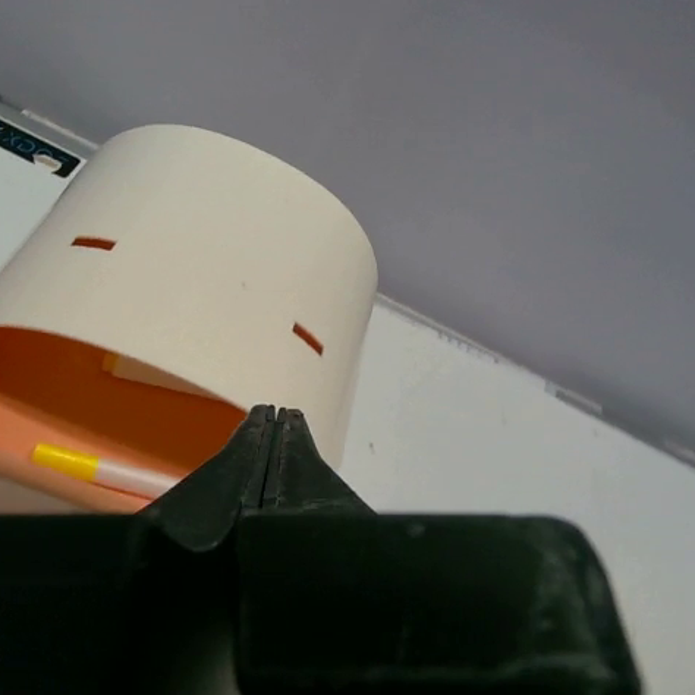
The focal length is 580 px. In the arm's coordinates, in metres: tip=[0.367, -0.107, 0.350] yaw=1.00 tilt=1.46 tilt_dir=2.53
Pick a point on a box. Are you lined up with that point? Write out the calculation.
Box: at (207, 277)
Spot straight below the gripper: (118, 613)
Error right in the picture ~ -0.008 m, after correcting for the viewing angle (in raw pixels, the point is right of the landing spot)
Error up in the picture ~ 0.114 m
Picture right, in the arm's axes = (cos(yaw), sin(yaw)) = (cos(1.00), sin(1.00)) = (0.540, 0.841)
Picture up, in the arm's axes = (-sin(yaw), cos(yaw)) = (-0.841, 0.540)
Move = error right * picture right + error up * picture up = -0.008 * (0.540, 0.841) + 0.114 * (-0.841, 0.540) = (-0.100, 0.055) m
Goal = tip + move = (0.367, -0.107) + (-0.100, 0.055) = (0.267, -0.052) m
Distance to move = sqrt((-0.100)**2 + 0.055**2) = 0.114 m
Lined up (within 0.02 m)? 0.114 >= 0.02, so no
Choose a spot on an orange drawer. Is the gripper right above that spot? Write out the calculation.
Orange drawer: at (2, 402)
Spot straight below the gripper: (118, 613)
Error right in the picture ~ -0.090 m
Error up in the picture ~ 0.068 m
Picture right, in the arm's axes = (cos(yaw), sin(yaw)) = (cos(1.00), sin(1.00)) = (0.540, 0.841)
Picture up, in the arm's axes = (-sin(yaw), cos(yaw)) = (-0.841, 0.540)
Move = error right * picture right + error up * picture up = -0.090 * (0.540, 0.841) + 0.068 * (-0.841, 0.540) = (-0.106, -0.039) m
Goal = tip + move = (0.367, -0.107) + (-0.106, -0.039) = (0.261, -0.146) m
Distance to move = sqrt((-0.106)**2 + (-0.039)**2) = 0.113 m
Lined up (within 0.02 m)? 0.113 >= 0.02, so no
